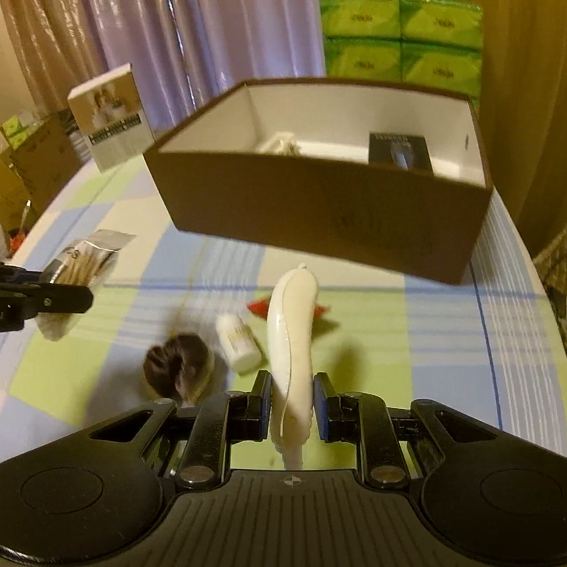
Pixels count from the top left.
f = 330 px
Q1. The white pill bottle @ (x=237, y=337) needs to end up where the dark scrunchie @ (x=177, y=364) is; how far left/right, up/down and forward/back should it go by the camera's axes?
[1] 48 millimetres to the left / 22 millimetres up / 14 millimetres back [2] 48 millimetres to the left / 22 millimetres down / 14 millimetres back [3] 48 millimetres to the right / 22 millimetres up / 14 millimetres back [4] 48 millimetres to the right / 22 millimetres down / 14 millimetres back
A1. 2

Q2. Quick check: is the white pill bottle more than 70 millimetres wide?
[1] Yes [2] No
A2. 2

